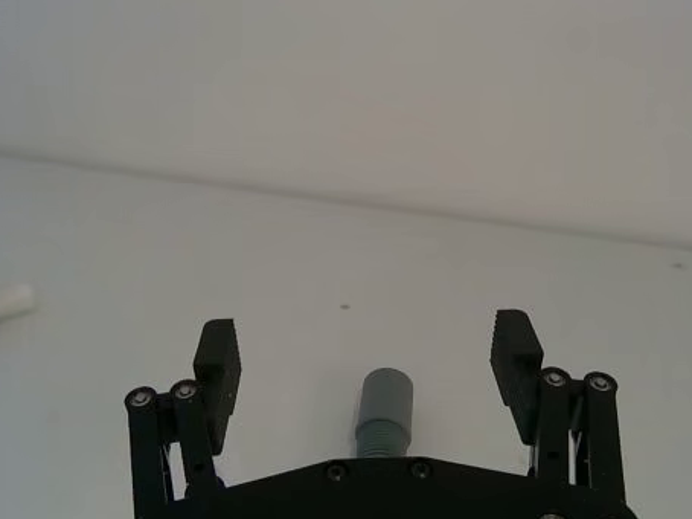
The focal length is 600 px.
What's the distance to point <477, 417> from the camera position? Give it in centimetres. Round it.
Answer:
34
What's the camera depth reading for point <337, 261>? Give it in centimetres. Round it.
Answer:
50
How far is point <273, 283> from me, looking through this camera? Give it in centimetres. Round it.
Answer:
47
